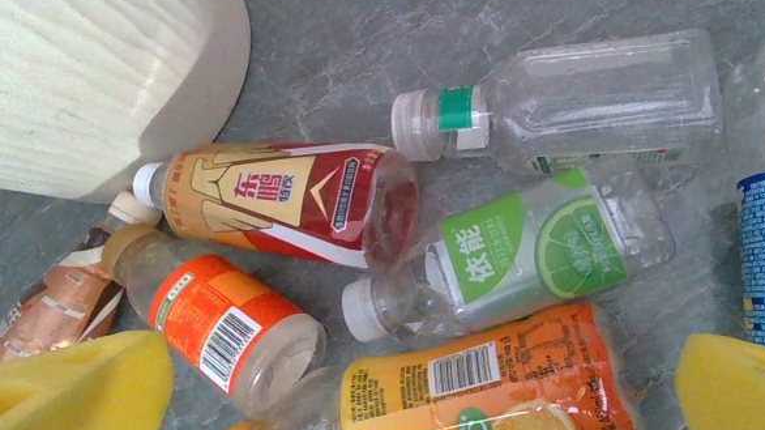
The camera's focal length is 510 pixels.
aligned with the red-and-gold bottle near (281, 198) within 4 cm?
no
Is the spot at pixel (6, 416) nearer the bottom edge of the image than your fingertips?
yes
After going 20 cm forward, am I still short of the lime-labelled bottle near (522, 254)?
no
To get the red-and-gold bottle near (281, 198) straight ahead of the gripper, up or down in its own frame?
down
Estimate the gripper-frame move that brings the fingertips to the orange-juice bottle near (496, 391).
right: 3.1 cm, then down: 10.7 cm, then forward: 8.2 cm
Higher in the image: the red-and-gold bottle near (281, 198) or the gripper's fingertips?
the red-and-gold bottle near (281, 198)
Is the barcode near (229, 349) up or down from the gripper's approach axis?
down
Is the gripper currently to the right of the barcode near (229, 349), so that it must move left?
yes
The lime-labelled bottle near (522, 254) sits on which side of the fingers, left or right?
right
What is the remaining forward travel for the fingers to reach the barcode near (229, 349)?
11.8 cm
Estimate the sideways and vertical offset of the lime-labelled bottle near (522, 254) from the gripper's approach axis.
right: 4.5 cm, then down: 6.5 cm
